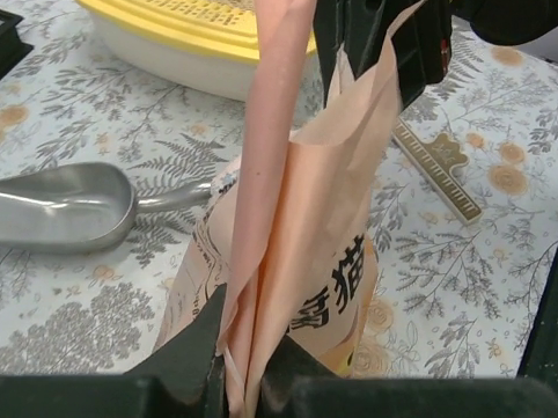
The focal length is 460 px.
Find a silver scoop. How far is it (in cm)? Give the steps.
Position in the image: (79, 207)
Edge pixels: (84, 163), (84, 253)
Apparent size = 253 - 163 = 90 px
Actual size ≈ 7.9 cm
Distance = focal length · actual size / apparent size = 460 · 7.9 / 90 = 40.4 cm
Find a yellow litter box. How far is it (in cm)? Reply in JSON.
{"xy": [195, 42], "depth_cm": 41.2}
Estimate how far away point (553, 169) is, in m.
0.473
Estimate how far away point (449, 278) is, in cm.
39.5
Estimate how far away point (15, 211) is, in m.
0.381
